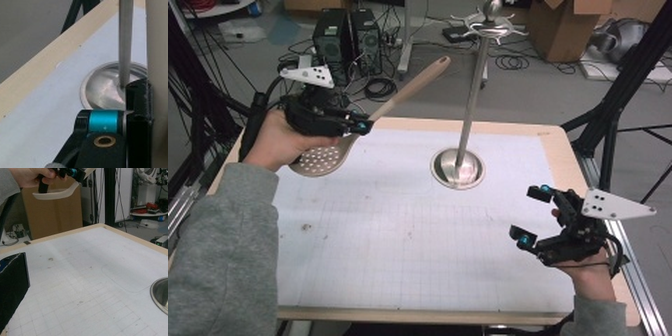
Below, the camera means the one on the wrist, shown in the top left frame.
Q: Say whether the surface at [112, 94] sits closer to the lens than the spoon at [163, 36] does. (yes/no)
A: no
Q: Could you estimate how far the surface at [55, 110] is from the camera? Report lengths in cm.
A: Estimated at 43.2 cm.
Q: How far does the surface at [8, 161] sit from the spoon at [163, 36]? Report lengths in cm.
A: Estimated: 33.9 cm.
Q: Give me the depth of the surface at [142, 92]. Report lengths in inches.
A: About 3.5 in from the camera.
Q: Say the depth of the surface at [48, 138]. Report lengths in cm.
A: Roughly 39.7 cm.
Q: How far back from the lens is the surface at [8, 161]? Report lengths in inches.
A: 14.9 in, roughly.
